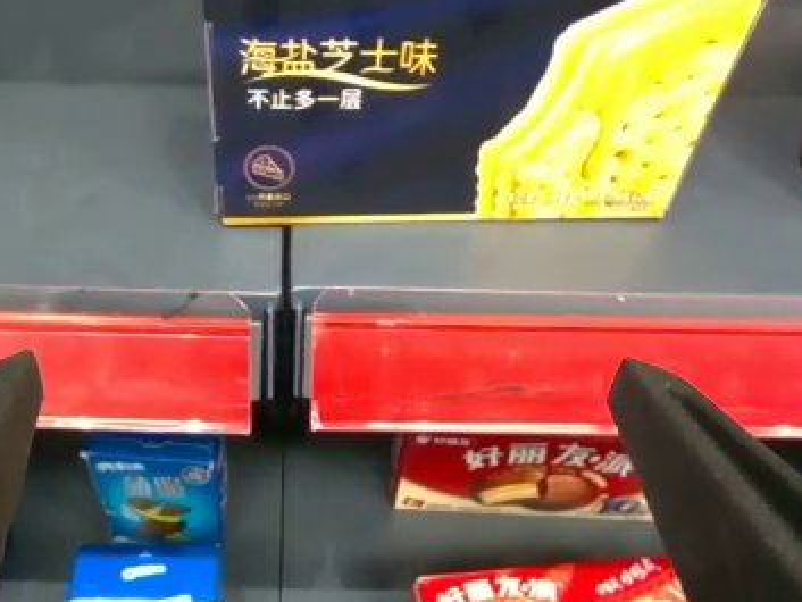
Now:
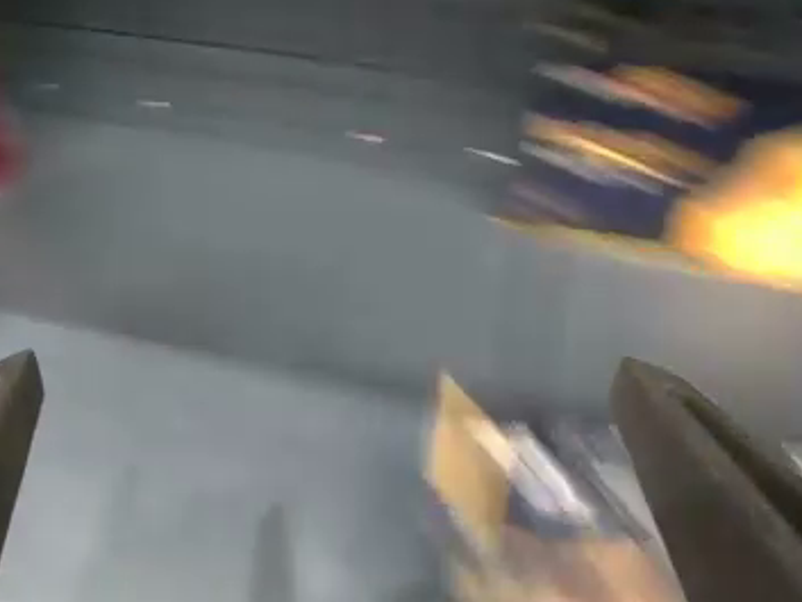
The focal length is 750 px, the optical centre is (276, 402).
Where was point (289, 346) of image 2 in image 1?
[48, 40]
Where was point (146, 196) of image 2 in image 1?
out of view
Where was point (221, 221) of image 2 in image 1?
out of view
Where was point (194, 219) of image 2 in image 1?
out of view
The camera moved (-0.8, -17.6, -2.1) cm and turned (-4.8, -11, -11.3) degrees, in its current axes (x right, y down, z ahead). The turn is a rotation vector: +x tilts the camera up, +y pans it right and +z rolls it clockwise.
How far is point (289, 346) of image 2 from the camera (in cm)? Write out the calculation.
Same point in image 1: (48, 40)
Lens distortion: small
Corrected for the turn = (48, 40) rotated by (4.8, 11, 11.3) degrees = (272, -53)
Shift in y = -53 − 346 = -399 px
Pixels from centre = -53 − 402 = -455 px
Depth = (focal length × move down − pixels from centre × move ahead) / shift = (750 × (-17.6) − (-455) × (-2.1)) / (-399) = (-13200 − 955.5) / (-399) = -14155.5 / (-399) = 35.5 cm
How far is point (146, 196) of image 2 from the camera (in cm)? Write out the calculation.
Same point in image 1: out of view, so can't triangulate
Depth by eye ≈ 41.8 cm
